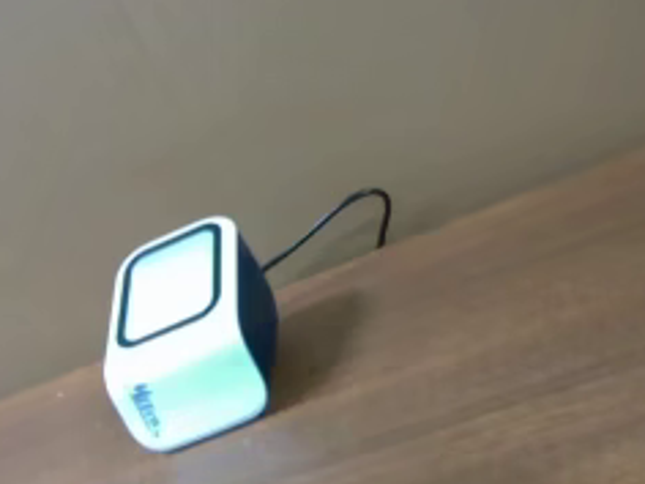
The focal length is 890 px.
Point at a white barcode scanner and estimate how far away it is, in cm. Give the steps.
Position in the image: (195, 302)
Edge pixels: (104, 368), (275, 301)
Apparent size = √((275 - 104)² + (368 - 301)²) = 184 px
Actual size ≈ 10.9 cm
Distance = focal length × actual size / apparent size = 890 × 10.9 / 184 = 52.7 cm
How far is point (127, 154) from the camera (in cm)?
64.5
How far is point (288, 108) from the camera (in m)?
0.629
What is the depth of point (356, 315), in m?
0.576
